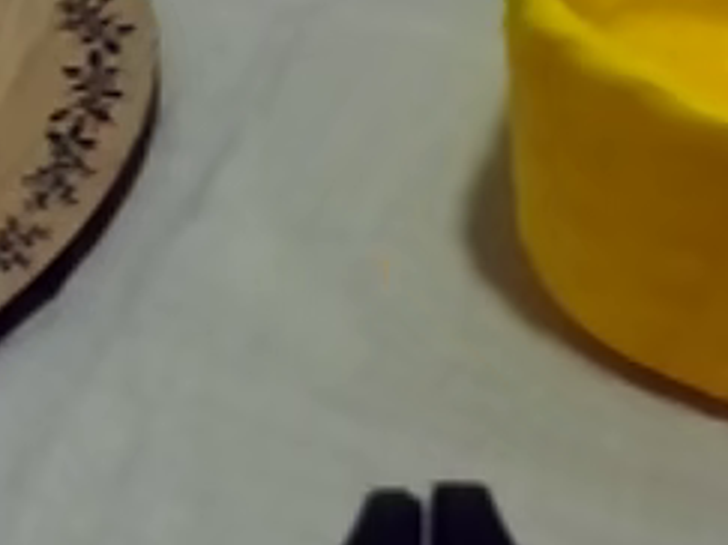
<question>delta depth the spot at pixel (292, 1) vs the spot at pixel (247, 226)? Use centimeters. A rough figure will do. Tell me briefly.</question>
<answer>Estimated 8 cm.</answer>
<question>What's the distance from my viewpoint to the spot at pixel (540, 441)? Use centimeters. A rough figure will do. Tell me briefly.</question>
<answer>Approximately 31 cm.</answer>
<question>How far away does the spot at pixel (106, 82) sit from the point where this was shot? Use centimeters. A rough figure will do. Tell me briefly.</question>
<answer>It's roughly 37 cm from the lens.</answer>
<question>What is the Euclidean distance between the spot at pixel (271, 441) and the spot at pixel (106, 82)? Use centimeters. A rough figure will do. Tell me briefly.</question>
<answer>About 14 cm apart.</answer>
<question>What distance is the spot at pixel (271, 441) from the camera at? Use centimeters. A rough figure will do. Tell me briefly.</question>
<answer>30 cm.</answer>
